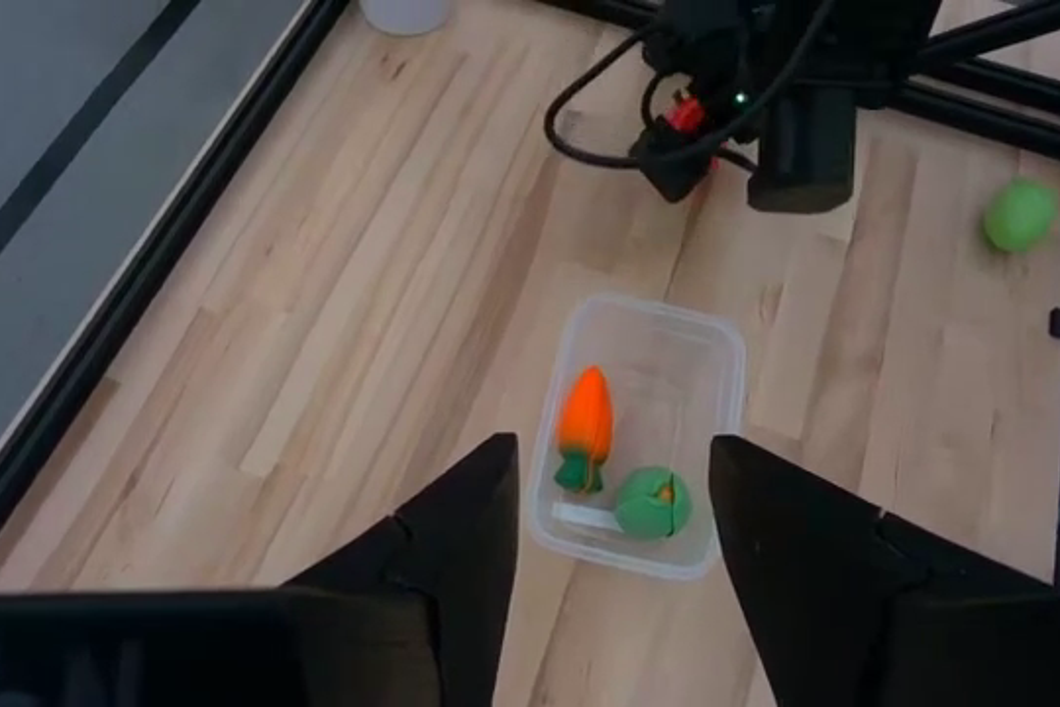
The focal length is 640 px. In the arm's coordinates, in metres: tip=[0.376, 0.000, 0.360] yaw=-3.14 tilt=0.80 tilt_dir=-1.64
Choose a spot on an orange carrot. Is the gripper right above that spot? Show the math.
Orange carrot: pixel (585, 415)
Going straight down, the gripper lands at: (539, 615)
Error right in the image ≈ 0.028 m
Error up in the image ≈ 0.127 m
Image right, in the arm's axes = (cos(yaw), sin(yaw)) = (cos(-3.14), sin(-3.14)) = (-1.000, -0.002)
Image up, in the arm's axes = (-sin(yaw), cos(yaw)) = (0.002, -1.000)
Move = error right · image right + error up · image up = 0.028 · (-1.000, -0.002) + 0.127 · (0.002, -1.000) = (-0.028, -0.127) m
New position = tip + move = (0.376, 0.000) + (-0.028, -0.127) = (0.348, -0.127) m
Length of the move = √((-0.028)² + (-0.127)²) = 0.130 m
Lined up (within 0.02 m)? 0.130 ≥ 0.02, so no
